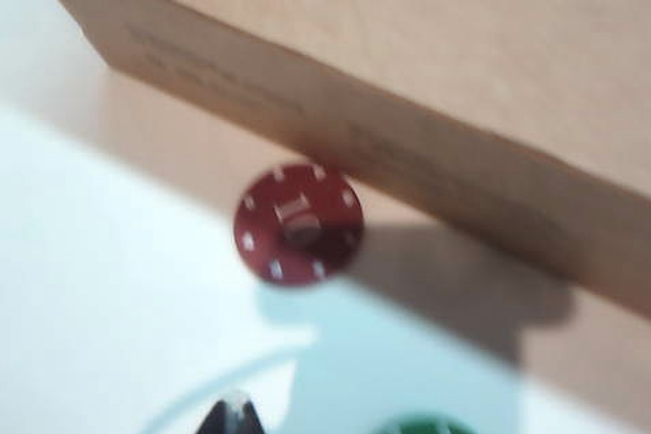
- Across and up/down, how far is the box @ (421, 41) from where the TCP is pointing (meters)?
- right by 0.034 m; up by 0.037 m
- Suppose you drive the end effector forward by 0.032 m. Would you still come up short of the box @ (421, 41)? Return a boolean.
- true
